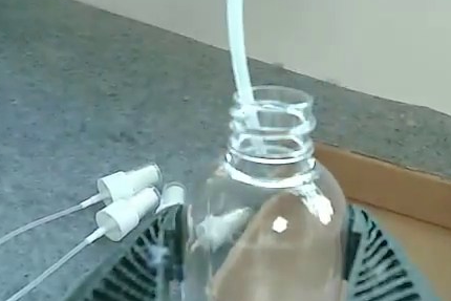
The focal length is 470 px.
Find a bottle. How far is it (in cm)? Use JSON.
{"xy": [266, 233], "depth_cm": 10.4}
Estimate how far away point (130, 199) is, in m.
0.321
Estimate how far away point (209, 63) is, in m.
0.529
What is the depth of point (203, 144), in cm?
40.4
